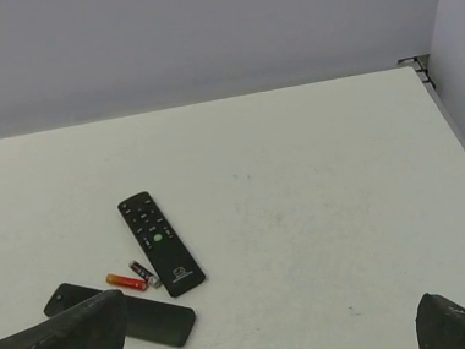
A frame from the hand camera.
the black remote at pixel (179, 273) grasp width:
3.8 centimeters
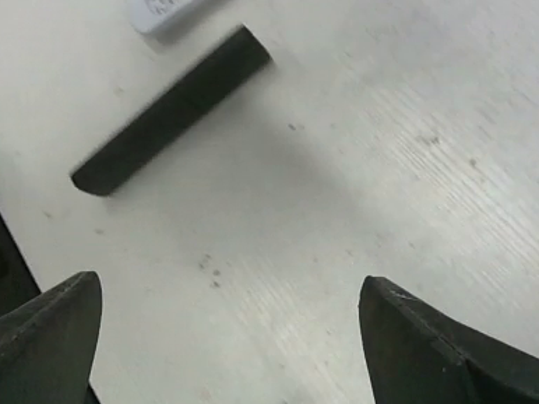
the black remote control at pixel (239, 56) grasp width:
2.7 centimeters
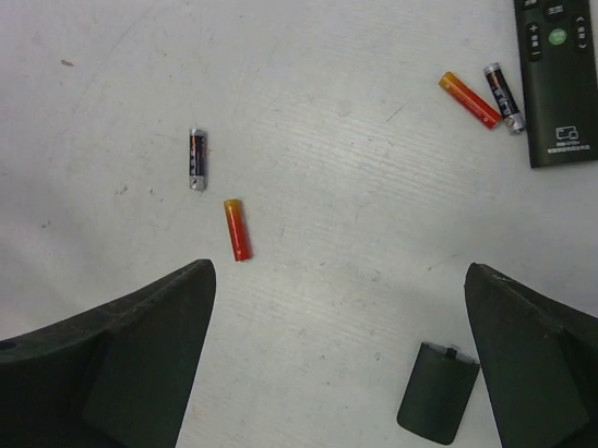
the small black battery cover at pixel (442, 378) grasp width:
3.7 centimeters
